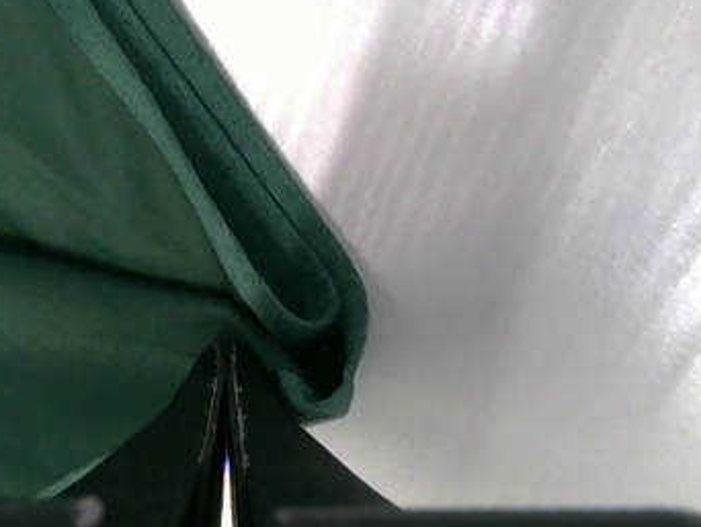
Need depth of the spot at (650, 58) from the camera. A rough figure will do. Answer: 12 cm or so.
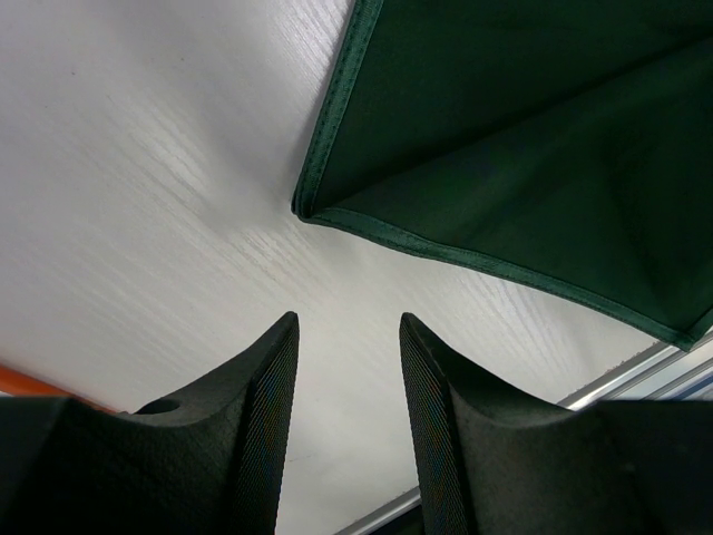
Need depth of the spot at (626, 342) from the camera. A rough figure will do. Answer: 26 cm or so.
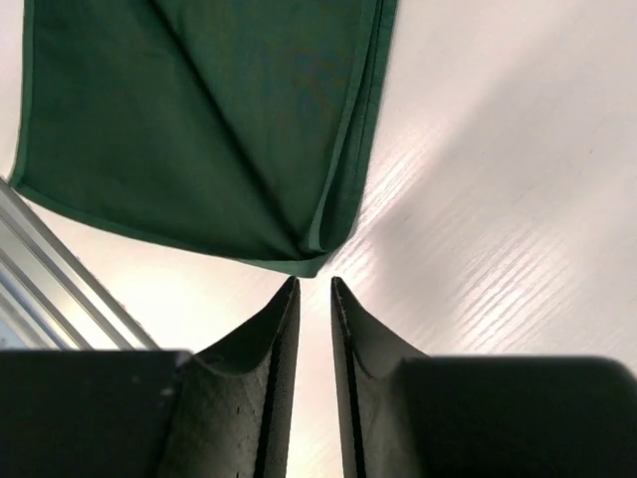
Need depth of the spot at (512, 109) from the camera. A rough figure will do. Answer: 19 cm or so.
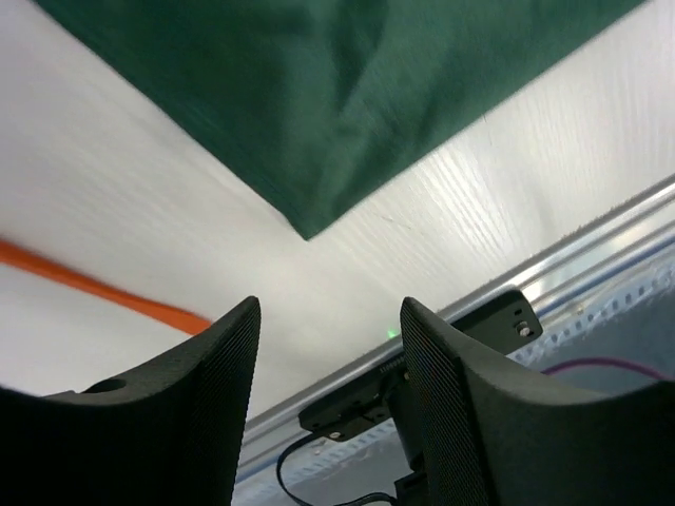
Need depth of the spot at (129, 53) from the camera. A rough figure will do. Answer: 14 cm or so.
